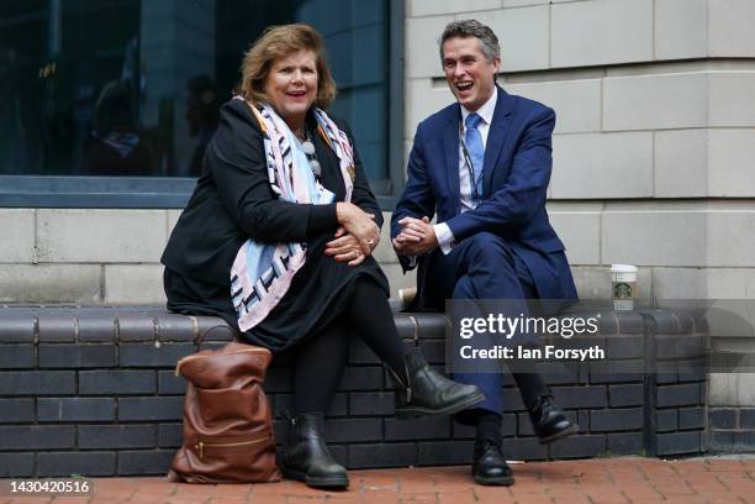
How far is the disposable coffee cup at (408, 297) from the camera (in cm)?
652.7
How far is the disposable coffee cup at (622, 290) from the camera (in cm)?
690.2
